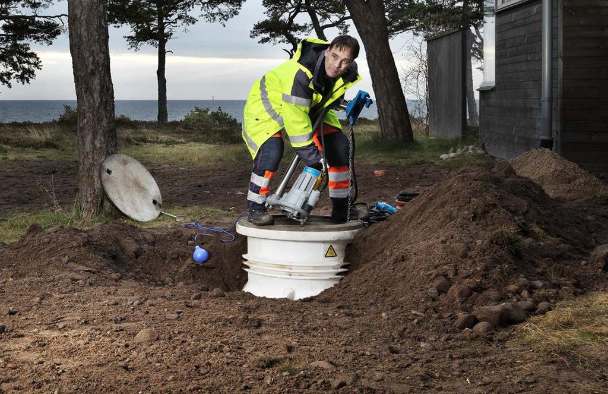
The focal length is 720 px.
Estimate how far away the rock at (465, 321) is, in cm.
409.8
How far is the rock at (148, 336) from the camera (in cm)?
387.5
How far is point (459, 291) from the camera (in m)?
4.461
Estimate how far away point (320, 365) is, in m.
3.461
